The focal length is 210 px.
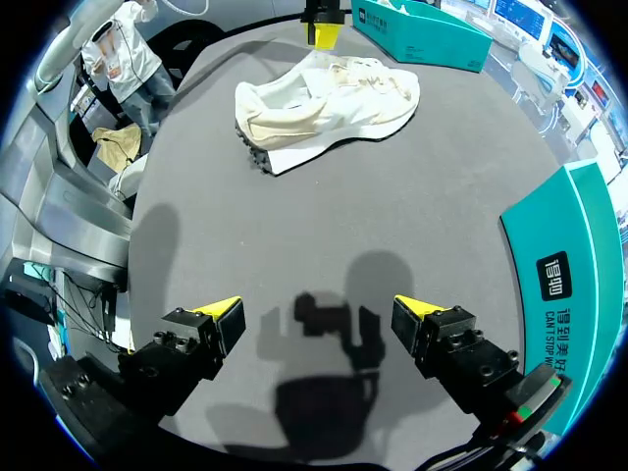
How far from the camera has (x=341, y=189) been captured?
25.2cm

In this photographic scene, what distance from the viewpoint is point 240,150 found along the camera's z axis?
29.5cm

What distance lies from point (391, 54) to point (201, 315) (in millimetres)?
596

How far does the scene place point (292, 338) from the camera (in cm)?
19.9

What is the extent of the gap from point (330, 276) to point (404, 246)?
9.0cm

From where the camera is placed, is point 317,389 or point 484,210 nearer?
point 317,389

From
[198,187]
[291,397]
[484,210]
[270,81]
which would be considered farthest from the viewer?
[270,81]

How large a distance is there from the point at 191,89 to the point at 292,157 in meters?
0.47

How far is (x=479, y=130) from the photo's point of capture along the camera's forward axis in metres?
0.27

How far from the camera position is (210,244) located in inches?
9.70

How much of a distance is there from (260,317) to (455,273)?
23.1cm

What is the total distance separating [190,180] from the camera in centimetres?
28.9

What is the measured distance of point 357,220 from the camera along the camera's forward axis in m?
0.24

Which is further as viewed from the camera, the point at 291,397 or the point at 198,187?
the point at 198,187

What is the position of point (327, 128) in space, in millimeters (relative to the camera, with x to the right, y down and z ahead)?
(11, -120, 236)

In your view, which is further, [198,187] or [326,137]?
[198,187]

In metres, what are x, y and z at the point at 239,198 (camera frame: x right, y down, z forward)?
(-0.105, -0.036, 0.264)

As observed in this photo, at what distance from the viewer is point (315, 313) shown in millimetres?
206

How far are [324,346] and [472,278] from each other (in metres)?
0.19

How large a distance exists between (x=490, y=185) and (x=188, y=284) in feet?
1.49

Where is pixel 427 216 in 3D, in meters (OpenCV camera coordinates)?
(0.133, -0.011, 0.228)

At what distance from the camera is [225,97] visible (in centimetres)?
36.2

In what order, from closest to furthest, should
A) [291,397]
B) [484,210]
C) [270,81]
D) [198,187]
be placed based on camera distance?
[291,397] → [484,210] → [198,187] → [270,81]
